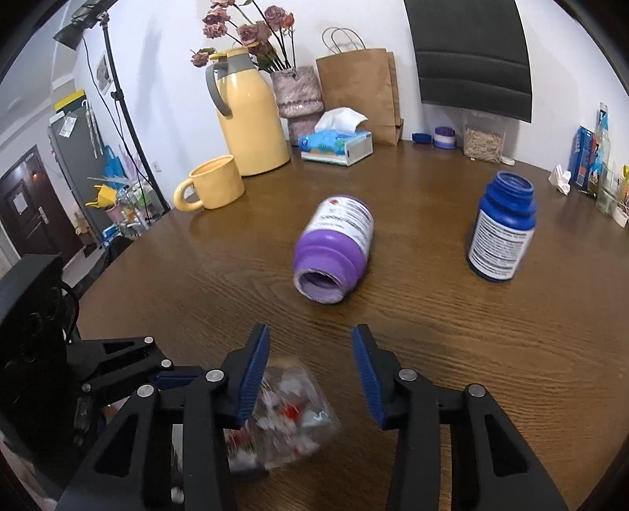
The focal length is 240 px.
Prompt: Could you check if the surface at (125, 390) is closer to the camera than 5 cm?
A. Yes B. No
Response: B.

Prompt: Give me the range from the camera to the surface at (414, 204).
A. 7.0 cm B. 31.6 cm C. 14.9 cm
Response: B.

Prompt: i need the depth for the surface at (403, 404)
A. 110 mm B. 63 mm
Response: B.

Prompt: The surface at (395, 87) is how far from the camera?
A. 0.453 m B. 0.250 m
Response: A.

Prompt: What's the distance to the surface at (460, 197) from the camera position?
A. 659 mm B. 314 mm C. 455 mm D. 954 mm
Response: B.

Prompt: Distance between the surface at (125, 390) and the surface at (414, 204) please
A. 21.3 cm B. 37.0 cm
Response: B.

